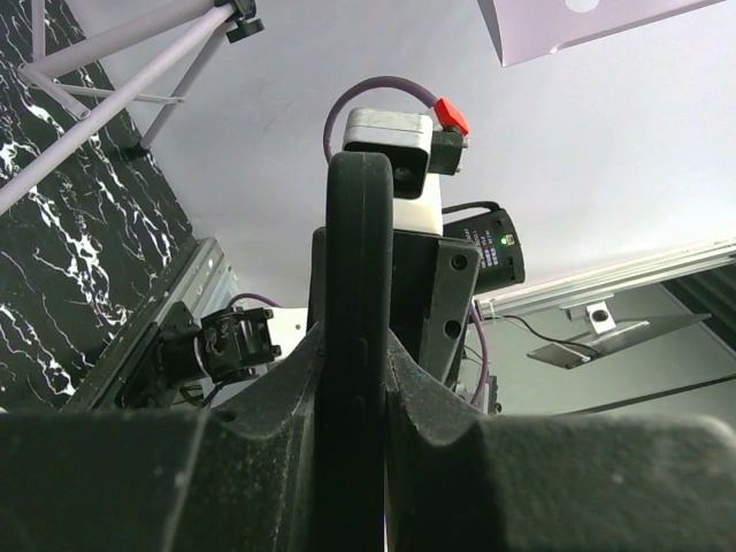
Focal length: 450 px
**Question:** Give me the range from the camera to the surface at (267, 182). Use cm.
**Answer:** Roughly 74.3 cm.

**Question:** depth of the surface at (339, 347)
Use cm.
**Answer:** Roughly 9.2 cm.

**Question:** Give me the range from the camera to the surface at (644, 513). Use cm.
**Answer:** Roughly 3.0 cm.

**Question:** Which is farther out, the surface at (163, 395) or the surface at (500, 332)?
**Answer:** The surface at (500, 332).

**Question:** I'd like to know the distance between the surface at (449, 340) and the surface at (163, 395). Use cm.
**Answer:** Roughly 45.2 cm.

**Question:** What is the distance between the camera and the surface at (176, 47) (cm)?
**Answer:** Roughly 37.6 cm.

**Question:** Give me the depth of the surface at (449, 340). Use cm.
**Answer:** Roughly 21.4 cm.

